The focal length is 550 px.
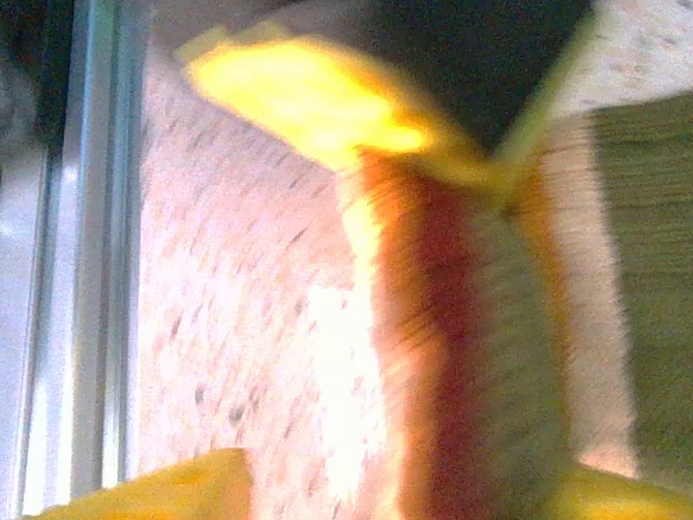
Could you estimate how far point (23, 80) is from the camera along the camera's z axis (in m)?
0.20

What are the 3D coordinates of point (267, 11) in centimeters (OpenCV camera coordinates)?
(-0.9, -2.8, 6.2)

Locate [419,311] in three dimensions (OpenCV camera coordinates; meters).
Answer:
(0.011, 0.008, 0.081)

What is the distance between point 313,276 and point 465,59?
0.257ft

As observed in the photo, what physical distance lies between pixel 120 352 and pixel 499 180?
0.395ft

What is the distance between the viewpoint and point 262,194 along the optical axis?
151mm

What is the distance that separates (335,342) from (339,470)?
1.14 inches

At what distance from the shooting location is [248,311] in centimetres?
14.2

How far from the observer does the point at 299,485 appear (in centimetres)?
12.3

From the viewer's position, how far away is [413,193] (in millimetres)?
87

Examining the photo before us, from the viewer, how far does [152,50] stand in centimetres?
18.9

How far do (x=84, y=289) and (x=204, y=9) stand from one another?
0.418ft

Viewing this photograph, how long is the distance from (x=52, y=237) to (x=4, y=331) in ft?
0.11

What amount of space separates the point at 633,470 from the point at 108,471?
0.13 metres

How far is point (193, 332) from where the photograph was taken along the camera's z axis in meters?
0.15

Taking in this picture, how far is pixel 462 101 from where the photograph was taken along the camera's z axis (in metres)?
0.07

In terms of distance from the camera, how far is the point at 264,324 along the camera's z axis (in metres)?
0.14

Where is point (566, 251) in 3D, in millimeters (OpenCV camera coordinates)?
(46, -2, 113)

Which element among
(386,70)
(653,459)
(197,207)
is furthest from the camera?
(197,207)

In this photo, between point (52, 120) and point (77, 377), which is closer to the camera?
point (77, 377)

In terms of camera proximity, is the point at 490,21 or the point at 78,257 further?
the point at 78,257

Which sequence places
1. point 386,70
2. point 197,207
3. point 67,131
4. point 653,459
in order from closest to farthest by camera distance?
point 386,70, point 653,459, point 197,207, point 67,131

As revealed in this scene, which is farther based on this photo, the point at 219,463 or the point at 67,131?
the point at 67,131
